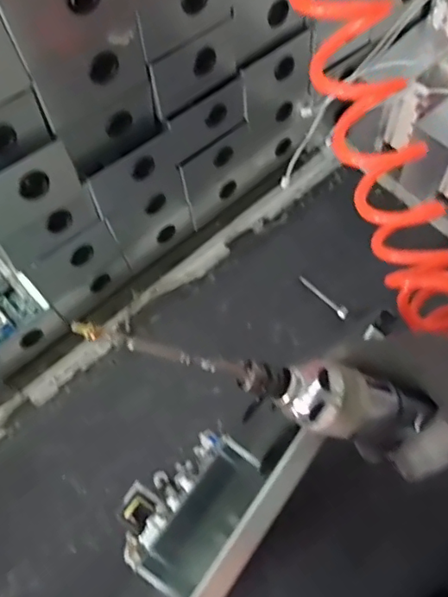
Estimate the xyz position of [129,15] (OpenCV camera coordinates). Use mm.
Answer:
(-80, -243, 472)

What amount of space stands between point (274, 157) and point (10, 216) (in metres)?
0.399

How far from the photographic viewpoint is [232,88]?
618 millimetres

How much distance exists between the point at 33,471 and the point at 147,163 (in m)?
0.376

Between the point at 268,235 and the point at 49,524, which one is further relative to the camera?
the point at 268,235

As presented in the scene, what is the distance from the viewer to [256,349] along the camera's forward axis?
2.304 ft

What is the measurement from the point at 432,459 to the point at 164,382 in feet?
1.422

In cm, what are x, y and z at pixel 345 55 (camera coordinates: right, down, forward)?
(16.5, -32.9, 73.1)

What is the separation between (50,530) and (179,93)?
19.52 inches

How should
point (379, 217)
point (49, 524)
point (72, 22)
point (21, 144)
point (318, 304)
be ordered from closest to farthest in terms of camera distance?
point (379, 217) → point (72, 22) → point (21, 144) → point (49, 524) → point (318, 304)

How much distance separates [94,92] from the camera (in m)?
0.504

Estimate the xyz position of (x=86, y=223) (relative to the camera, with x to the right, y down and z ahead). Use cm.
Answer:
(-14.9, -8.2, 60.5)

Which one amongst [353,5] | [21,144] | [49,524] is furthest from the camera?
[49,524]

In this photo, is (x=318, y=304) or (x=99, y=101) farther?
(x=318, y=304)

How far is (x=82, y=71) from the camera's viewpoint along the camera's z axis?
1.564 feet

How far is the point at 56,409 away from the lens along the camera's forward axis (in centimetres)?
67.3

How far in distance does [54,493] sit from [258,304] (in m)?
0.331

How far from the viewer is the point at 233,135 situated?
681 mm

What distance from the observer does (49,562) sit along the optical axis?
1.994ft

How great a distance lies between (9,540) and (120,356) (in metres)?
0.235

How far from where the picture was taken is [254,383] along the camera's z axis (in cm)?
29.6

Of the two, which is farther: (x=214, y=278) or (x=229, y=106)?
(x=214, y=278)

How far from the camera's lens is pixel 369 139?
0.800 metres
